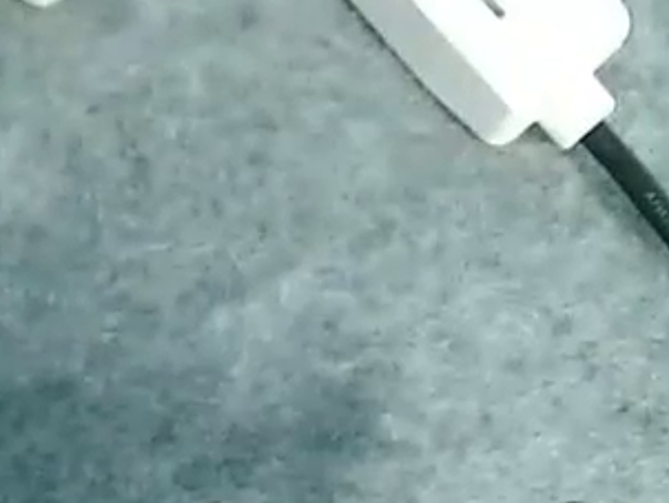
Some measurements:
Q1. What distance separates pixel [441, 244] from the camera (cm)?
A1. 16.7 centimeters

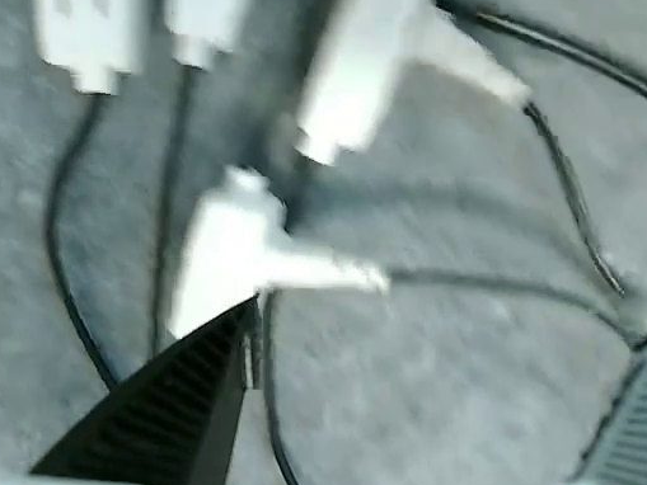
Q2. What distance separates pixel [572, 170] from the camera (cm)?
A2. 23.2 centimeters

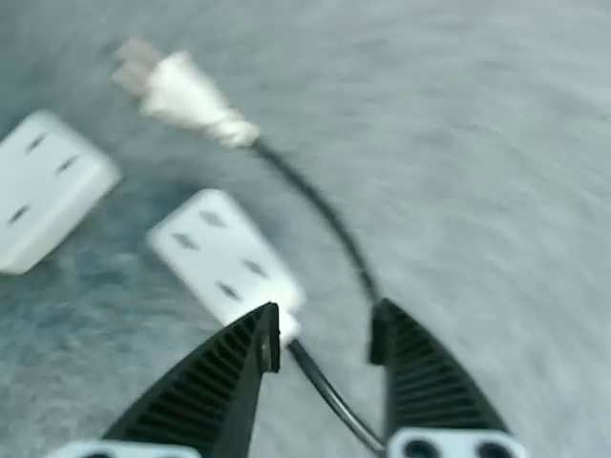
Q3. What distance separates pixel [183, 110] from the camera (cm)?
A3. 18.5 centimeters

